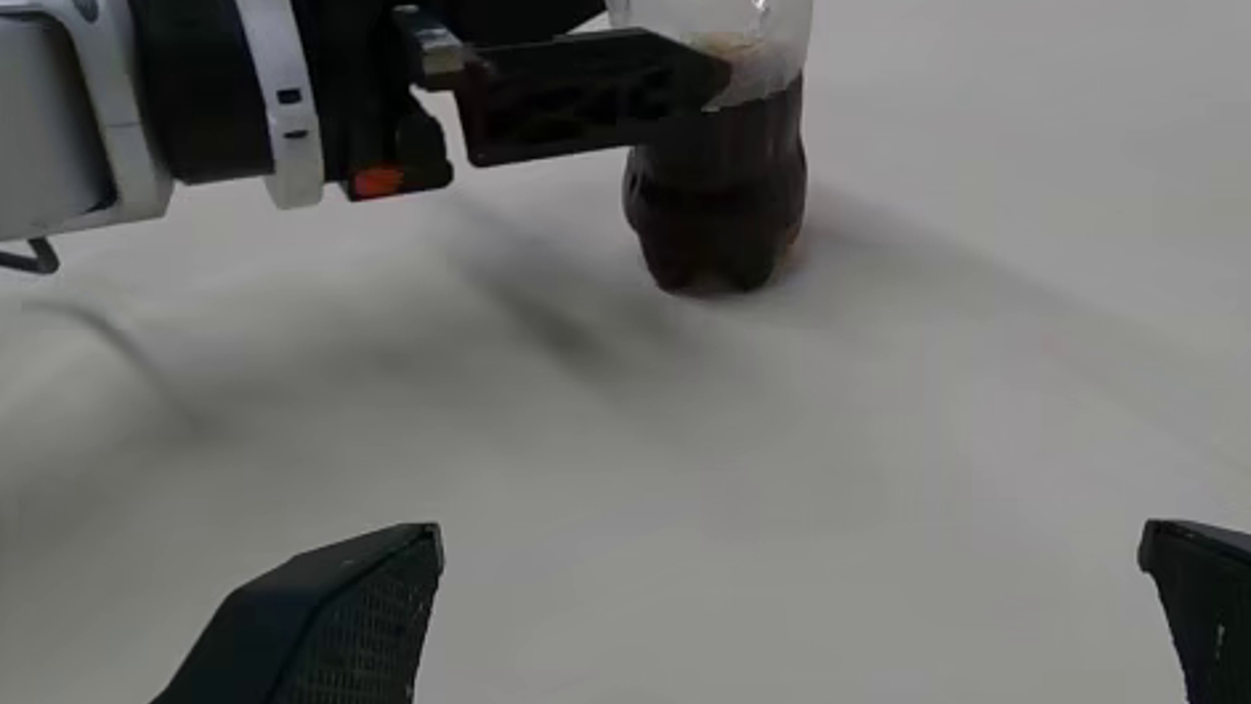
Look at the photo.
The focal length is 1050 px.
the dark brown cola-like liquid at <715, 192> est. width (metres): 0.06
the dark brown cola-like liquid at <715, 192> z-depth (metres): 0.31
